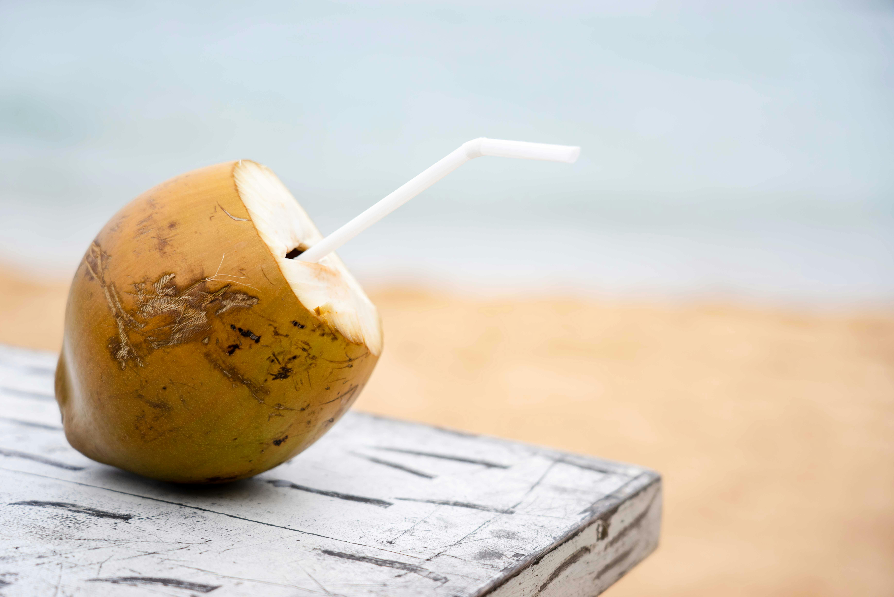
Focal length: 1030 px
Question: Report the depth value at the white coconut flesh. Report lengths in meters.
Answer: 0.533 m

Question: How far is it from the white plastic straw @ 434,177 over to the coconut @ 211,332? Report lengths in meters.
Answer: 0.136 m

Question: Estimate depth: the white plastic straw. Report lengths in meters.
Answer: 0.525 m

Question: Can you tell how far the coconut is from the camera? Report lengths in meters.
Answer: 0.515 m

